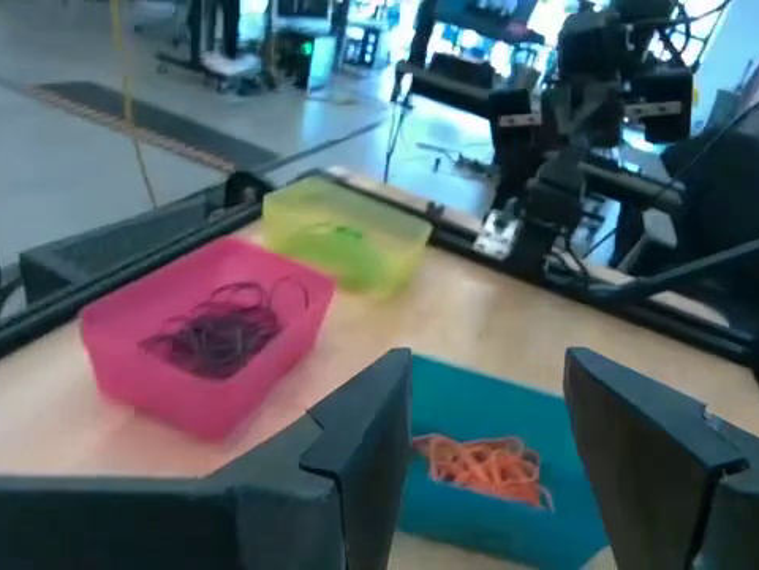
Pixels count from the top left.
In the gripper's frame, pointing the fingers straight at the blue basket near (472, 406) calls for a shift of 1.5 centimetres to the right and 19.2 centimetres down.
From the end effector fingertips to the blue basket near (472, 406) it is 34.8 centimetres.
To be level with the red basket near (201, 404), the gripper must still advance 20.9 centimetres.
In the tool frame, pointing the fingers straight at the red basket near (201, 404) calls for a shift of 17.8 centimetres to the left and 14.0 centimetres down.
